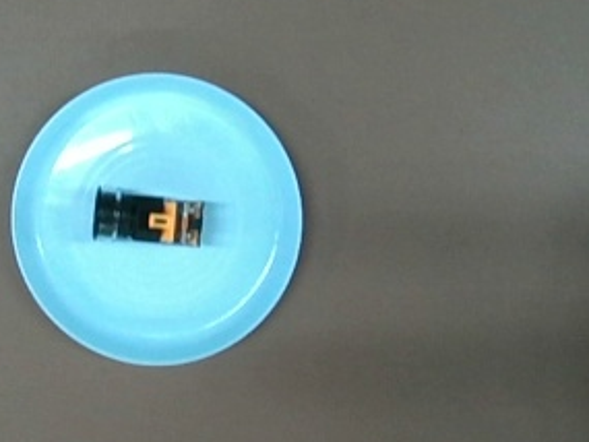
Operator: Which way should the camera turn, right or left, for the orange switch to still be visible after whatever is at the centre of the current view has left the frame?
Robot: left
Operator: Would the right arm have the shorter reach to the orange switch, if arms stood at the photo's left and right edges?
Robot: no
